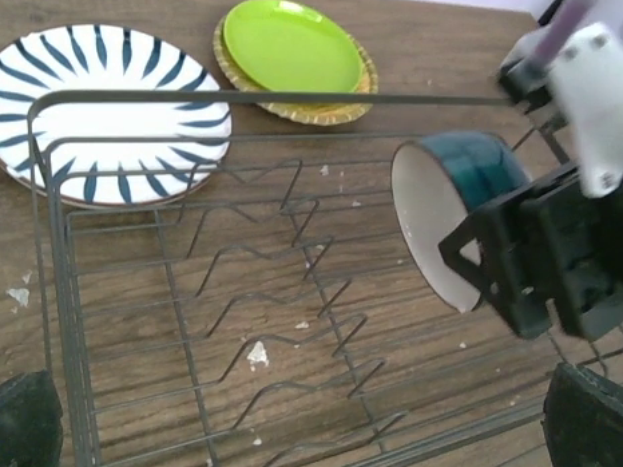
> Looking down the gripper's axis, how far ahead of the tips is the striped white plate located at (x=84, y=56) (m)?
Approximately 0.406 metres.
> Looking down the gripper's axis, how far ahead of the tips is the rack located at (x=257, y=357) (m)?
Approximately 0.220 metres.
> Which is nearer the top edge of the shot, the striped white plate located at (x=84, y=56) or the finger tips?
The striped white plate located at (x=84, y=56).
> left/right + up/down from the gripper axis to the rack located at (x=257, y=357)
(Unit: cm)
Left 3.1 centimetres / down 17.9 centimetres.
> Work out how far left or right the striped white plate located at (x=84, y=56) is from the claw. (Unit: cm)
Left 19.2 centimetres.
